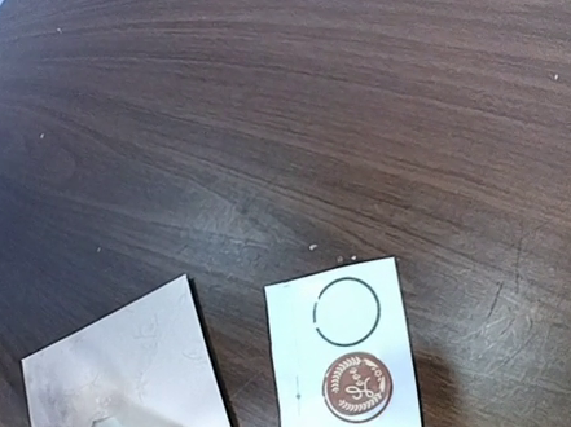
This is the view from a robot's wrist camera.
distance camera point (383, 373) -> 7.3 inches
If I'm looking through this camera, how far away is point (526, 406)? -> 6.2 inches
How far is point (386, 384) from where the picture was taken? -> 7.2 inches
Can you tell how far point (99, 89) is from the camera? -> 13.3 inches
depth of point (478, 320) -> 7.1 inches
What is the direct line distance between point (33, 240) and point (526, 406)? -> 13.7 inches
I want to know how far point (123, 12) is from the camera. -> 14.5 inches
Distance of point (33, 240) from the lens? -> 12.2 inches
